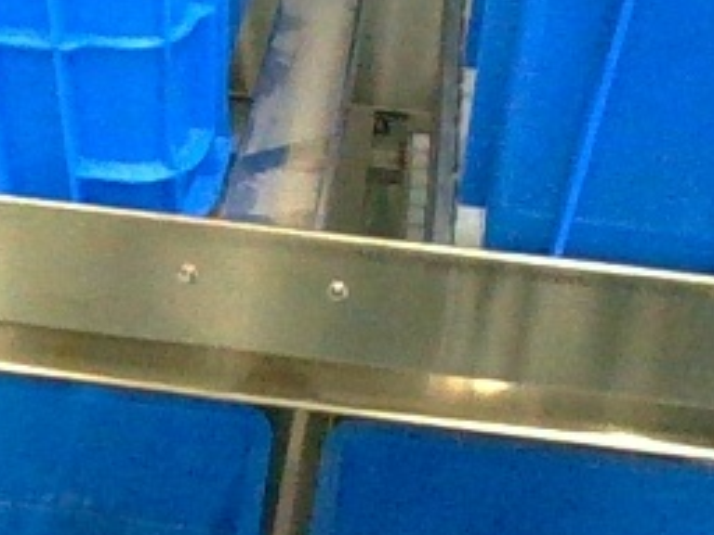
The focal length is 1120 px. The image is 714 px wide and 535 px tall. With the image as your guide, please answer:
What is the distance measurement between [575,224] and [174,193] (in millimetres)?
143

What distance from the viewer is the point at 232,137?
0.447 m

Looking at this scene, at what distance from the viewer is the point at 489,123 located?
1.267 feet

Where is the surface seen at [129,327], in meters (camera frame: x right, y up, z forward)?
(-0.078, -0.021, 0.378)

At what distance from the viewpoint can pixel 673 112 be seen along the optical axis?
36.6 centimetres

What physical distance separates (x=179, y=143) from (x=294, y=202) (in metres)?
0.053

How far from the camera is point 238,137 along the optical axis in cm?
44.9

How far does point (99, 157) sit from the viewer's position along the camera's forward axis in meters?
0.393

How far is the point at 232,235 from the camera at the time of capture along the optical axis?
359 mm

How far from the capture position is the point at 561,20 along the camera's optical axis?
0.346 meters

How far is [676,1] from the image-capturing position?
0.338m

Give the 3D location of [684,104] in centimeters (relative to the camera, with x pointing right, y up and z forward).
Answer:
(10.4, 5.2, 36.3)

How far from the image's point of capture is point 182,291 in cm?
36.9

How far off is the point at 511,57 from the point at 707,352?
0.373 feet

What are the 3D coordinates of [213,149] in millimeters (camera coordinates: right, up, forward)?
(-54, 45, 417)
